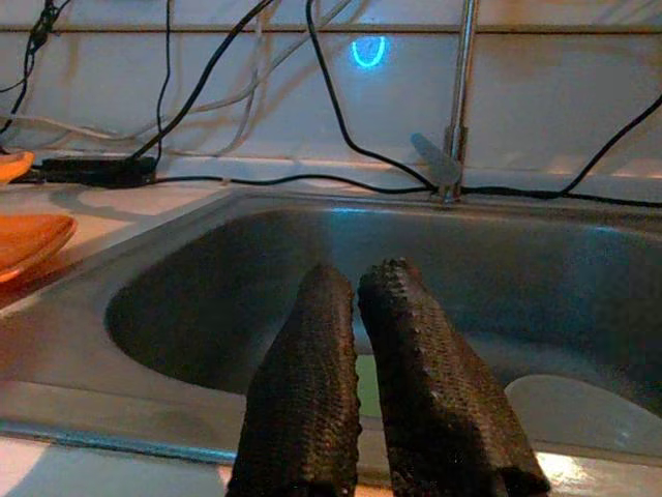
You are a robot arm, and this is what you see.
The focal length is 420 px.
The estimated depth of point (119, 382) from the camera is 15.2 centimetres.
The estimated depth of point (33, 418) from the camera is 13.3 centimetres.
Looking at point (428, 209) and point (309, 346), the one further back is point (428, 209).
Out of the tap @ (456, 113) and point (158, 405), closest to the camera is point (158, 405).
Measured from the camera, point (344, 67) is 53.1 centimetres away.
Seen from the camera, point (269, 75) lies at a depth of 54.8 centimetres.
